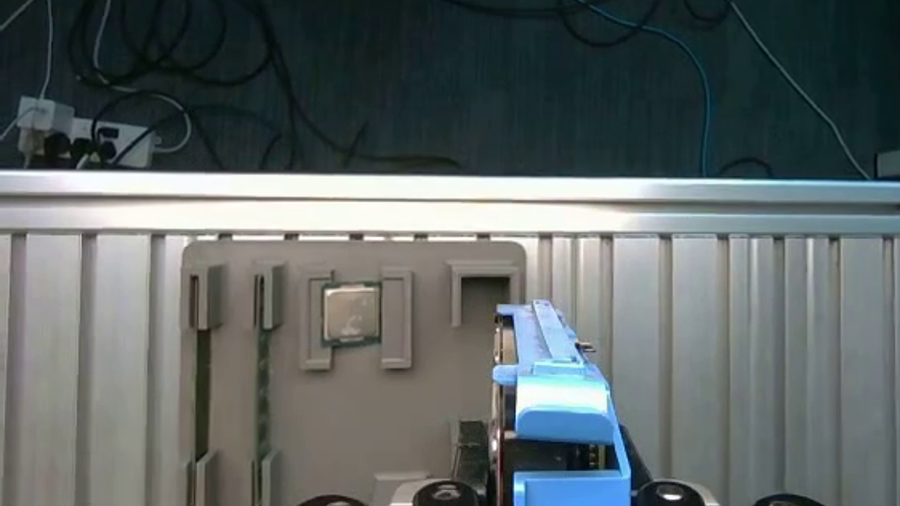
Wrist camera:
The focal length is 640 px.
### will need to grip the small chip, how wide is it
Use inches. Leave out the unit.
1.2

